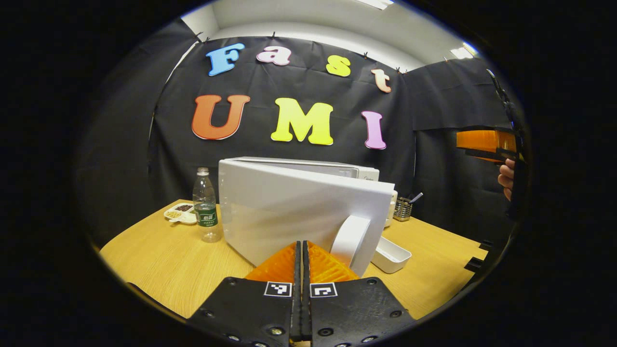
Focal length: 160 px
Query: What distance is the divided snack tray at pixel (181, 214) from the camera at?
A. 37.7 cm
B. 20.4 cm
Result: A
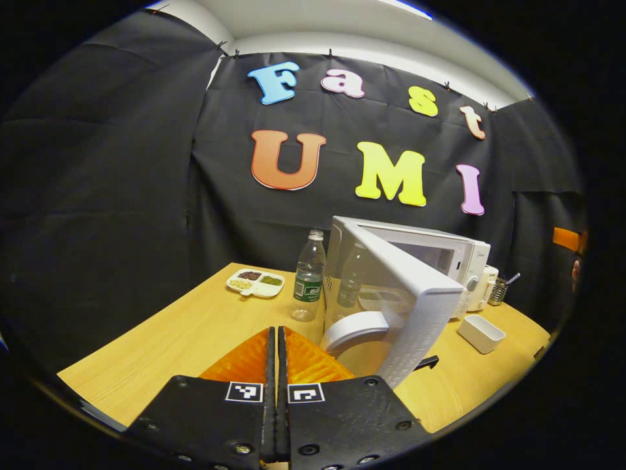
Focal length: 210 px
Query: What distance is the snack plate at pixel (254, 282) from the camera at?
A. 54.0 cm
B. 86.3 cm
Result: A
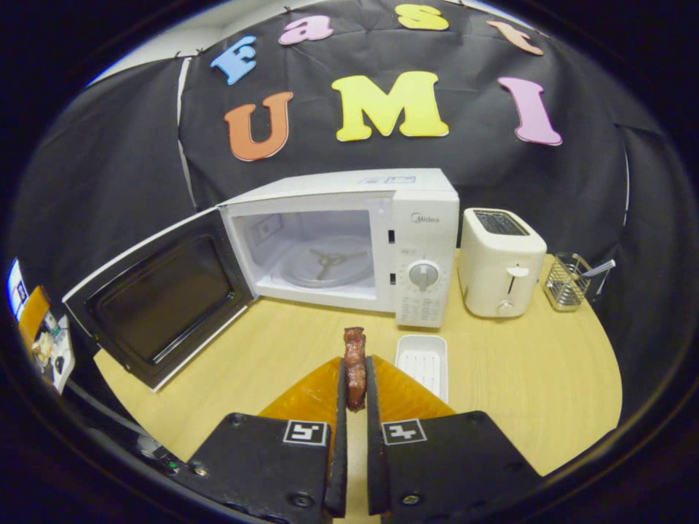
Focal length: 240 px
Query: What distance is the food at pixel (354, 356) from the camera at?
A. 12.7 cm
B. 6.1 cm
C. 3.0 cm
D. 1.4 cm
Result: A
